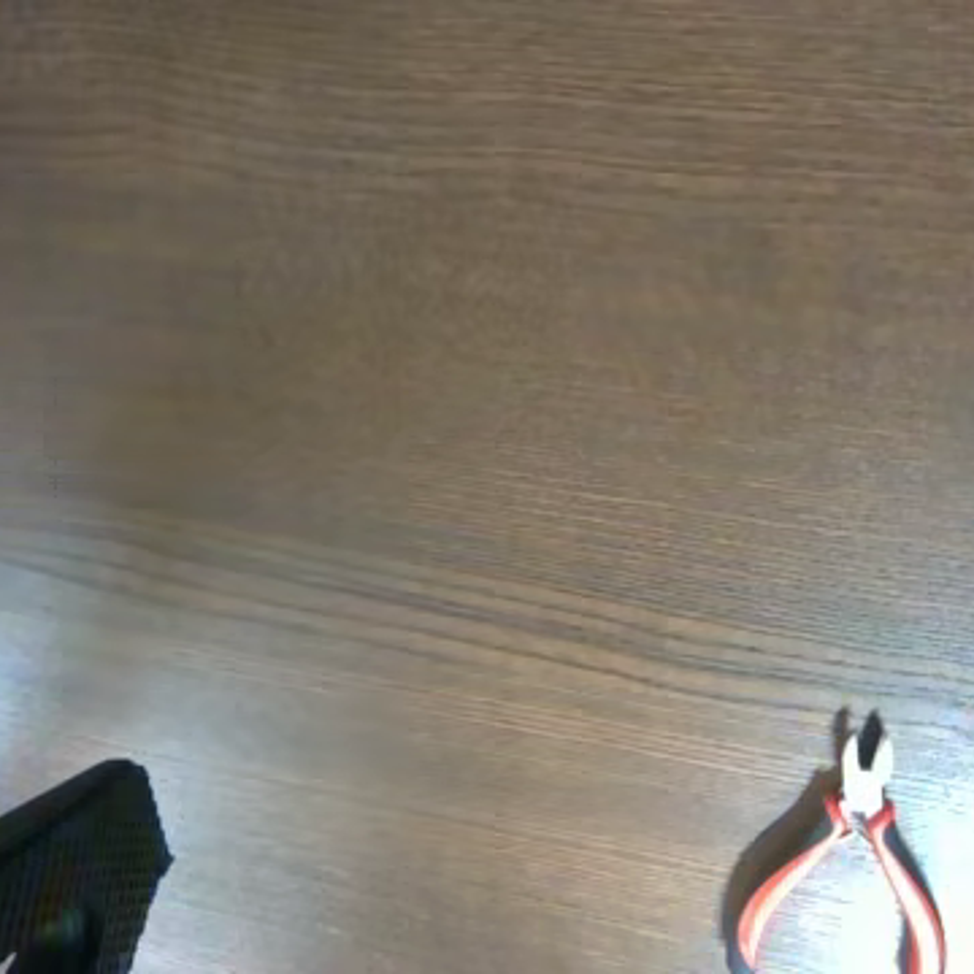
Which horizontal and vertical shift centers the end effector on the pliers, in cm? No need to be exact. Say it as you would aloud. Ten centimetres right, seventeen centimetres down
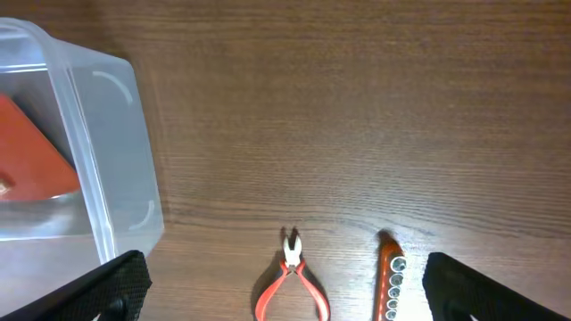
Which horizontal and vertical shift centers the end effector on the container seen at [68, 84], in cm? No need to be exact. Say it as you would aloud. Eleven centimetres left, four centimetres up
